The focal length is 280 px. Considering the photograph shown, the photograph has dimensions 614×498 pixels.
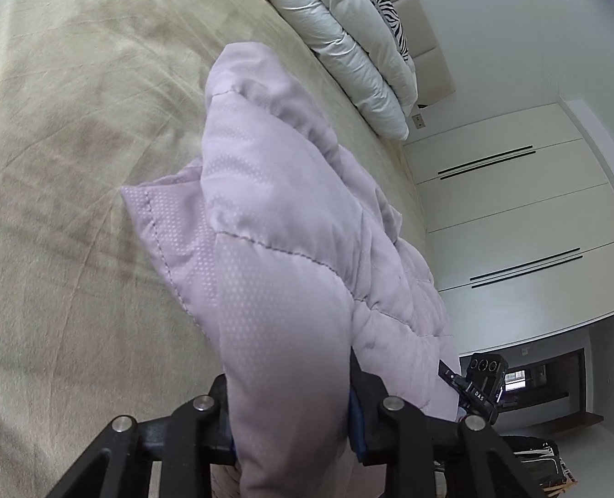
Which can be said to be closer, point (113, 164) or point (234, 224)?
point (234, 224)

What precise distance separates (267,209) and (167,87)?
5.41 inches

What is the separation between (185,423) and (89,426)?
1.70 inches

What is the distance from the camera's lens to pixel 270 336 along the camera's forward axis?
0.07m

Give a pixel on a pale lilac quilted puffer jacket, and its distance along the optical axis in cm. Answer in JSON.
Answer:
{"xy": [277, 245], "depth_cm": 8.2}

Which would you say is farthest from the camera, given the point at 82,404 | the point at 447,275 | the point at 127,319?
the point at 447,275

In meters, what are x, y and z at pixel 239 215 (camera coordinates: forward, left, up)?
(0.081, 0.020, 0.010)

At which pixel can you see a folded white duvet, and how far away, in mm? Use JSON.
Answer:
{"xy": [341, 38], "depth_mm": 595}

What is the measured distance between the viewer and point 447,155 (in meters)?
2.03

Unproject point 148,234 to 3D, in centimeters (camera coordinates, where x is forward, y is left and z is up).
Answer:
(10.1, 6.4, 0.7)

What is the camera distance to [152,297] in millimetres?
101

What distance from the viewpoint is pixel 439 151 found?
6.824 ft

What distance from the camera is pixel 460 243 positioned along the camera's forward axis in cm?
178.0

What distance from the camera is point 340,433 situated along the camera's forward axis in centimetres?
8.0

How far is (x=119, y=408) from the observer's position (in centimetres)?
7.1

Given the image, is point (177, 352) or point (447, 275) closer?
point (177, 352)

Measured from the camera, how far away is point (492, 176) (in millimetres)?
1742

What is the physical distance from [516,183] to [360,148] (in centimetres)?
170.2

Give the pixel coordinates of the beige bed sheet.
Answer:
[44,189]

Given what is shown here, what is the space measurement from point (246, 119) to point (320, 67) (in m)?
0.69
